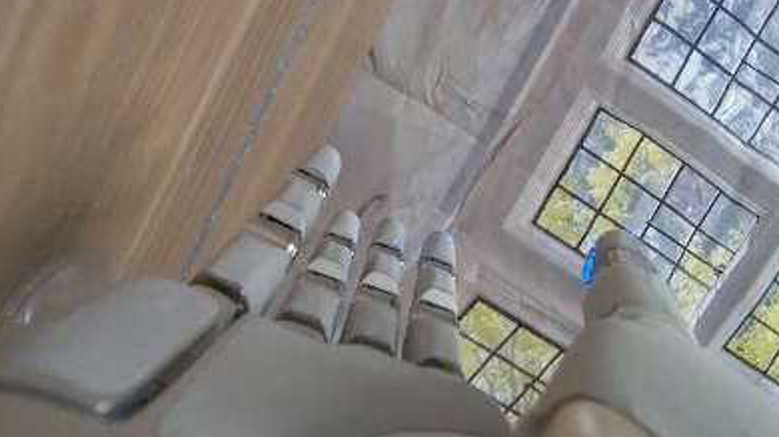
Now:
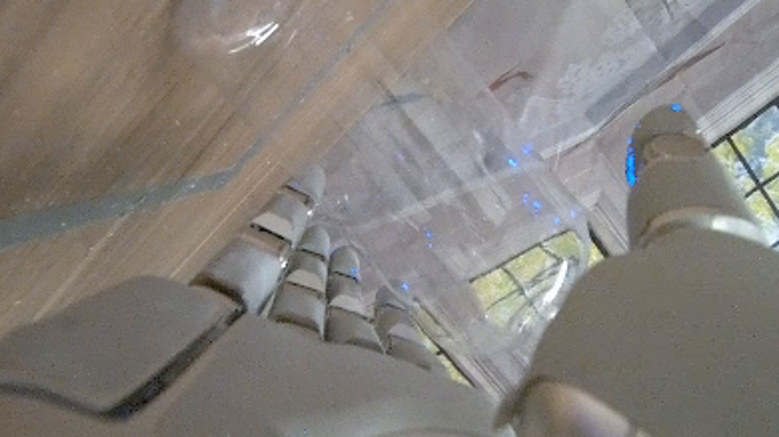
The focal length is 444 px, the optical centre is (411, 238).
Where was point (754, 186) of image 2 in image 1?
[594, 214]
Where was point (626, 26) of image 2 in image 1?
[445, 131]
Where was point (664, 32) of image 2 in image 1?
[475, 126]
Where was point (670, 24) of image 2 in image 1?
[477, 118]
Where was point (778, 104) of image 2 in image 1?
[582, 147]
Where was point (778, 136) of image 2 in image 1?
[594, 170]
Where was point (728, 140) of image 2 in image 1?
[558, 187]
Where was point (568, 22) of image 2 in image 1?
[399, 145]
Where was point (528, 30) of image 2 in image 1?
[370, 162]
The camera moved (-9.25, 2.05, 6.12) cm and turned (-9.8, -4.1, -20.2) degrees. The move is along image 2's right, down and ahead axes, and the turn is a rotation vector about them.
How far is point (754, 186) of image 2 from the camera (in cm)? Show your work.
In image 1: (594, 214)
Lens distortion: small
Corrected for the turn = (594, 214) rotated by (9.8, 4.1, 20.2) degrees = (645, 210)
Parallax in x = 645 - 754 = -109 px
Pixels from centre = 645 - 411 = 234 px
Depth = (focal length · move right - pixels from centre · move ahead) / parallax = (444 · (-9.25) - 234 · 6.12) / (-109) = (-4107 - 1432.08) / (-109) = -5539.08 / (-109) = 50.8 cm
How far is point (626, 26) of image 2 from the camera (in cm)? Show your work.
In image 1: (445, 131)
Lens distortion: small, but non-square pixels can throw off triangulation
Estimated depth ≈ 49.0 cm
